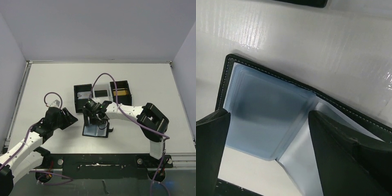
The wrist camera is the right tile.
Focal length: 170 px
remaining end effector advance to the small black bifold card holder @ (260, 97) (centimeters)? 1.1 cm
